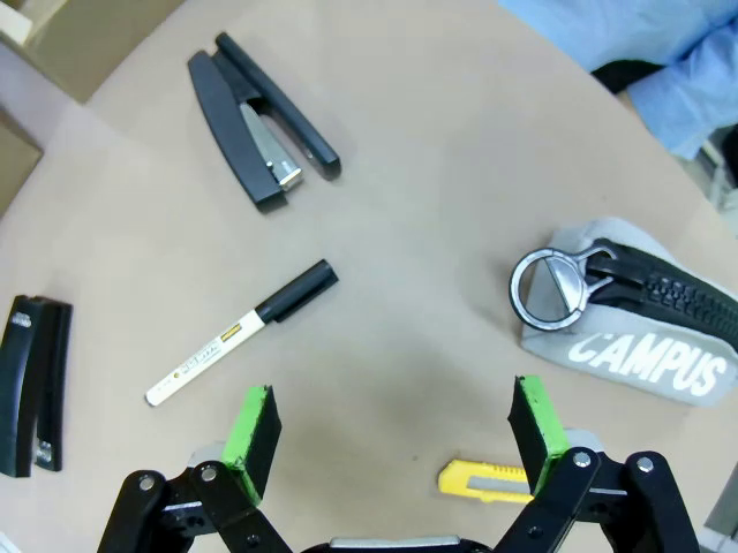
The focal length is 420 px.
Compare the surface at column 522, row 370 with the surface at column 28, row 360: which one is closer to the camera? Answer in a sentence.

Of the surface at column 522, row 370 and the surface at column 28, row 360, the camera is closer to the surface at column 28, row 360.

How far from the camera would you say the surface at column 441, row 157 is, in mm? Answer in a sentence.

The photo places the surface at column 441, row 157 at a depth of 261 mm.

Estimate how far the surface at column 28, row 360 lies from the surface at column 557, row 477 in the physical scene. Give it in mm. Answer in a sentence.

The 3D distance between the surface at column 557, row 477 and the surface at column 28, row 360 comes to 260 mm.

What depth would a depth sensor at the camera report for the surface at column 147, row 396, in mm? Answer in a sentence.

The distance from the camera to the surface at column 147, row 396 is 223 mm.

Camera-to-surface at column 557, row 213 range, in mm? Answer in a sentence.

Along the camera's viewing axis, the surface at column 557, row 213 is 268 mm out.

dist the surface at column 522, row 370 to the surface at column 144, row 92, in mm? Answer in a sentence.

Between the surface at column 522, row 370 and the surface at column 144, row 92, the distance is 317 mm.

